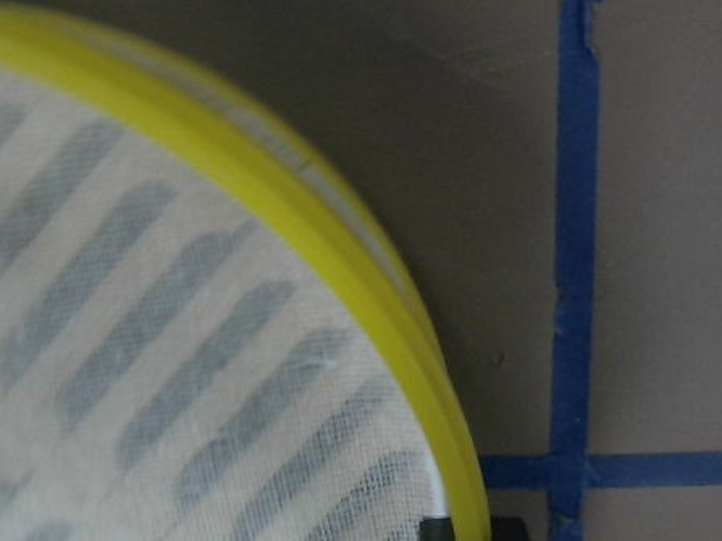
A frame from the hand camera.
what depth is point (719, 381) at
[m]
0.186
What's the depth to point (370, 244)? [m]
0.145
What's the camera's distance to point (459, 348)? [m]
0.188
